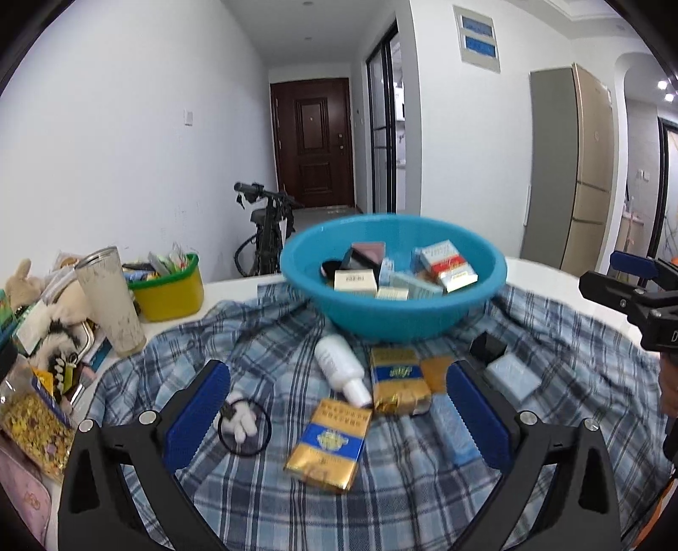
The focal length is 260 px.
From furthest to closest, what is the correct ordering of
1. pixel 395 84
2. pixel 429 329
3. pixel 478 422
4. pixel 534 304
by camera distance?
pixel 395 84 → pixel 534 304 → pixel 429 329 → pixel 478 422

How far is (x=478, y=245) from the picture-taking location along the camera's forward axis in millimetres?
395

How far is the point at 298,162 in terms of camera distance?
3.677 meters

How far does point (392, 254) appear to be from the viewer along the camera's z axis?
0.523 m

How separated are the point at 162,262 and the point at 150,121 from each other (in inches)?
29.89

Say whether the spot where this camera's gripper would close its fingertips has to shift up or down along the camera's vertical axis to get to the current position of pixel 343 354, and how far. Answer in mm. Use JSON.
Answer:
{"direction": "down", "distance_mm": 38}

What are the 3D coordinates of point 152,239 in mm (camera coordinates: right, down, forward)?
(-672, -168, 752)

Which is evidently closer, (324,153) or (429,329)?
(429,329)

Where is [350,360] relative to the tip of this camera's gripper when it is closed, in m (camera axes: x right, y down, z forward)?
(0.012, 0.043, 0.135)

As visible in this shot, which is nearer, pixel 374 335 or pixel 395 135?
pixel 374 335

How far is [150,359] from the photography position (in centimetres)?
27.7

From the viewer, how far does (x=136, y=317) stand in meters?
0.323

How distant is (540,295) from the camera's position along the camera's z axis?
1.220 feet

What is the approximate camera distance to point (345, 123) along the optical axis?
3421mm

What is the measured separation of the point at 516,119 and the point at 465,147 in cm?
53.5

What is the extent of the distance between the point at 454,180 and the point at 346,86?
2952 millimetres

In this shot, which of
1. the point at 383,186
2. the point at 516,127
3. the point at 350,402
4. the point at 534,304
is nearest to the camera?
the point at 350,402

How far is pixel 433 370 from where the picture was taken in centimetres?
25.7

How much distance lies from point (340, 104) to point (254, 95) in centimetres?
160.3

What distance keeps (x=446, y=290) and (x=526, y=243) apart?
1.862 metres

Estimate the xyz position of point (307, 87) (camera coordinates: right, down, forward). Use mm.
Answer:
(-476, -3000, 3062)

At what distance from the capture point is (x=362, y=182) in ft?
11.259

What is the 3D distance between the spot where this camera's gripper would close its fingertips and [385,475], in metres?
0.145

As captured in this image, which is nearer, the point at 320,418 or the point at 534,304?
the point at 320,418

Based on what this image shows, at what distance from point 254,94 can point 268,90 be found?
1.034 meters

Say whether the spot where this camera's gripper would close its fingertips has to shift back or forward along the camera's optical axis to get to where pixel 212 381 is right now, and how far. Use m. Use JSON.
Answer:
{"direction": "back", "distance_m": 0.044}

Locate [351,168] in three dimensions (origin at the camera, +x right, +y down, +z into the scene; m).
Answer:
(0.189, -1.857, 3.798)
